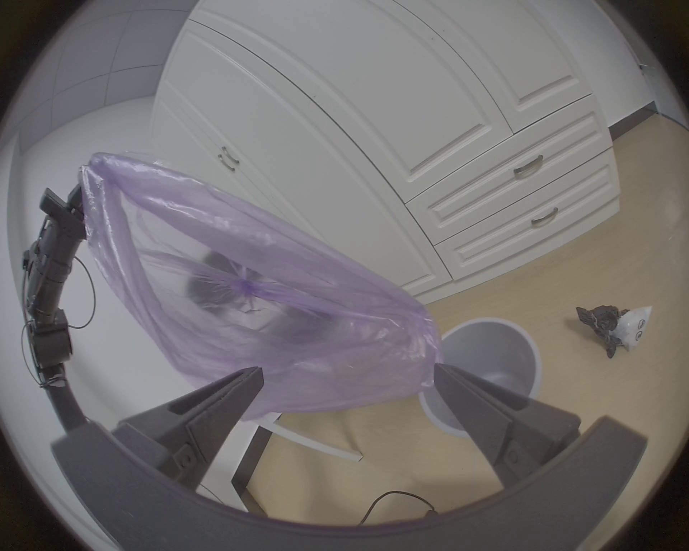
Distance of the spot at [497, 302] from the lens? Reply in plain English.
0.542 metres from the camera.
Judge whether the spot at [396, 193] lies more than 0.71 metres away from the camera. Answer yes or no.
no
What distance is the spot at [303, 135] from the camera at? Reply in plain English.
0.506 metres.
Which lies at a shorter distance from the camera: the spot at [344, 163] or the spot at [413, 234]? Reply in plain English.
That's the spot at [344, 163].
distance camera the spot at [361, 203]
Reply in plain English.
Roughly 0.605 metres.
What is the depth value of the spot at [257, 167]? Reply in plain English.
Around 0.619 metres.
